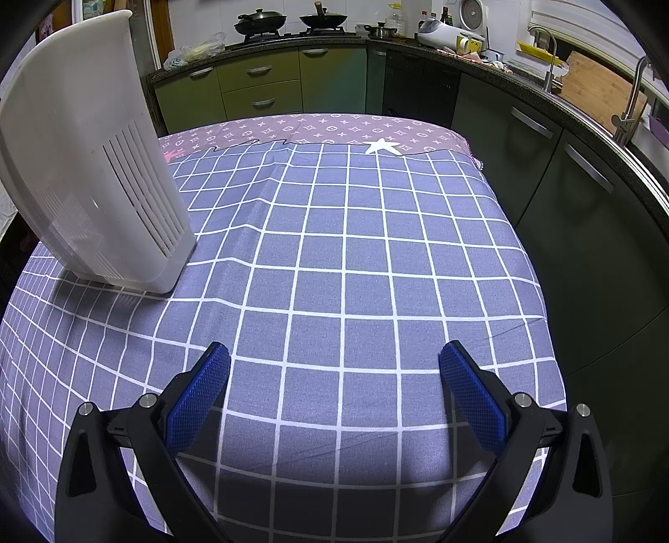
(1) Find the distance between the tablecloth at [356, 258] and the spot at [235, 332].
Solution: 0.079 m
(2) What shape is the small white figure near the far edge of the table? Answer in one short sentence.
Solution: It is shaped like a star.
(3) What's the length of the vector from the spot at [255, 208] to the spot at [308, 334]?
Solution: 0.103 m
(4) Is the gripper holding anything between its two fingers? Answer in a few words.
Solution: No, it's empty.
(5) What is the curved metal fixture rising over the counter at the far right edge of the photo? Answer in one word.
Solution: Faucet
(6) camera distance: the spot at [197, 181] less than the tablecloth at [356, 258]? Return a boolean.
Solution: False
